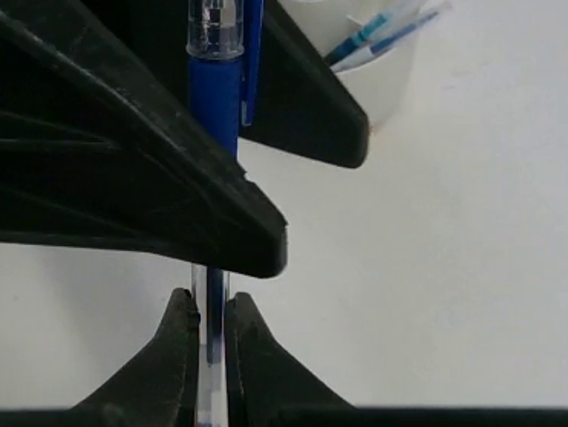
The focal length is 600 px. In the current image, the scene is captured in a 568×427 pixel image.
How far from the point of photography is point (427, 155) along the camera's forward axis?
0.462 meters

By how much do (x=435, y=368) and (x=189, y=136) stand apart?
32.1cm

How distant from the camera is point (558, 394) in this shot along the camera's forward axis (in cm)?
37.4

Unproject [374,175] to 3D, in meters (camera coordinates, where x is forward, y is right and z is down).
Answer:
(0.457, 0.066, -0.028)

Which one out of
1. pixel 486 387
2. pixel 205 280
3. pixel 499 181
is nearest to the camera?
pixel 205 280

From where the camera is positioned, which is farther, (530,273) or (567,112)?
(567,112)

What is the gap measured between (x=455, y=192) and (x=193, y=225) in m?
0.363

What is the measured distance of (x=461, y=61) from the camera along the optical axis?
0.505m

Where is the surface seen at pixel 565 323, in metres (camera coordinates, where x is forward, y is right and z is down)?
(0.395, 0.175, 0.069)

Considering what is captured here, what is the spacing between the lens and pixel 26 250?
0.441m

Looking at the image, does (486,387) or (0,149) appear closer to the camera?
(0,149)

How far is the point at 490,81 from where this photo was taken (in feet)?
1.615

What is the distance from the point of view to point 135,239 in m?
0.120

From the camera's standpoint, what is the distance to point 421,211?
440 mm

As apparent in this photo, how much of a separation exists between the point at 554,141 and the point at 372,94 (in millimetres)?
146

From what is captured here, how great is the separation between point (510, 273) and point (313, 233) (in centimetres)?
13.3

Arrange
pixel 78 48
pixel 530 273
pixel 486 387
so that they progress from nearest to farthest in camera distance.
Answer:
pixel 78 48
pixel 486 387
pixel 530 273

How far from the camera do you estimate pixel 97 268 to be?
0.431 m

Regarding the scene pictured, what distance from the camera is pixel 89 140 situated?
0.106m

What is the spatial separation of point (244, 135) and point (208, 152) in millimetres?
46

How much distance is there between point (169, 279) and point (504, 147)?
0.264m

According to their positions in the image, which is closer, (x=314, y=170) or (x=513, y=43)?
(x=314, y=170)

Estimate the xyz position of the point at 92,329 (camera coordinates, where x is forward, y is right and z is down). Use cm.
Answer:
(40.8, -13.4, 8.1)
